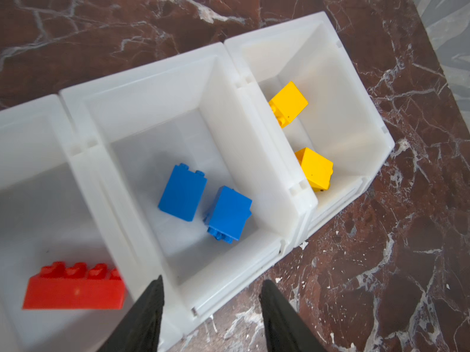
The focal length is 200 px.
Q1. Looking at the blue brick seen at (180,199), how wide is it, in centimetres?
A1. Approximately 3.1 centimetres.

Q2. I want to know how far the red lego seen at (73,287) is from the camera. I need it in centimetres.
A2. 14.5 centimetres.

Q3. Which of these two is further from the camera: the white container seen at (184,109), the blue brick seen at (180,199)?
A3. The white container is deeper.

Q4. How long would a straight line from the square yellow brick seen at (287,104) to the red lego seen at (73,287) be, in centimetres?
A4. They're about 24.9 centimetres apart.

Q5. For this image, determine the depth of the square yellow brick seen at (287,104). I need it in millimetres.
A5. Roughly 222 millimetres.

